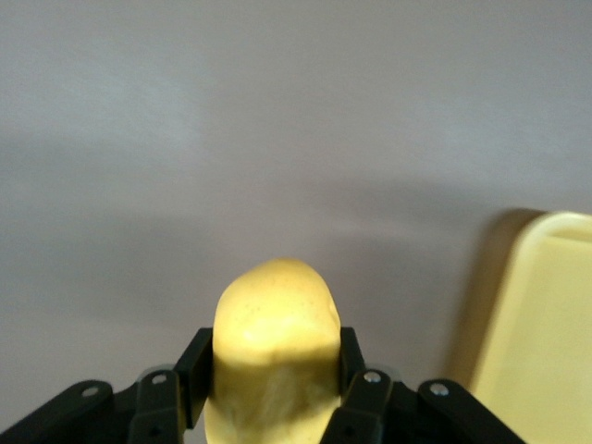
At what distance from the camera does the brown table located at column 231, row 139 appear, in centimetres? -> 28 centimetres
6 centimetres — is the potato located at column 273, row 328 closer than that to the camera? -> no
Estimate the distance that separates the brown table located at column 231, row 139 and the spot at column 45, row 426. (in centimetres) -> 22 centimetres
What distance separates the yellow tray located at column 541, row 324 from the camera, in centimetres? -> 30 centimetres
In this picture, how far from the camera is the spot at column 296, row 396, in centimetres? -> 12 centimetres
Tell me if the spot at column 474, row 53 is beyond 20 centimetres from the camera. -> yes
